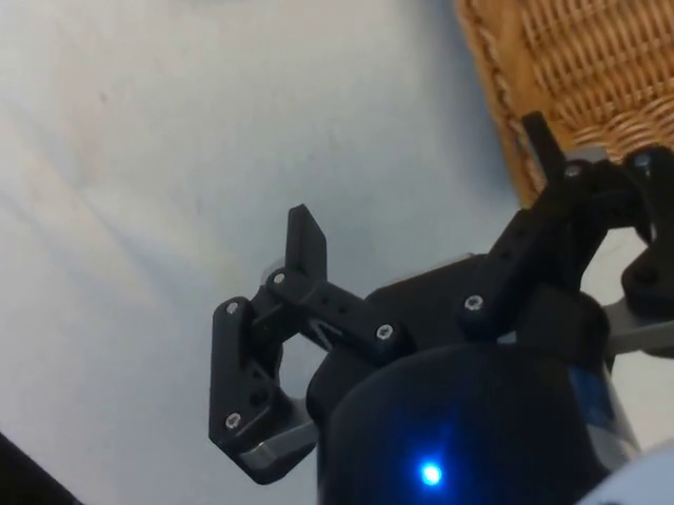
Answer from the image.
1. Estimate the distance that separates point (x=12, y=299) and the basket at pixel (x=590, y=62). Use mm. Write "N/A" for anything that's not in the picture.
413 millimeters
